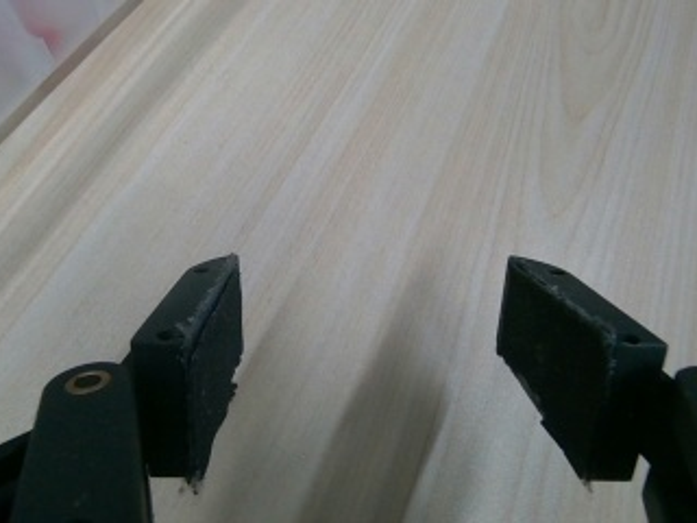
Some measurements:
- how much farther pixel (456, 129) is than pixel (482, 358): 0.031 meters
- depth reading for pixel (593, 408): 0.071 meters
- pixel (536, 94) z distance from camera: 0.173 meters
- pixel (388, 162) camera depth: 0.151 meters
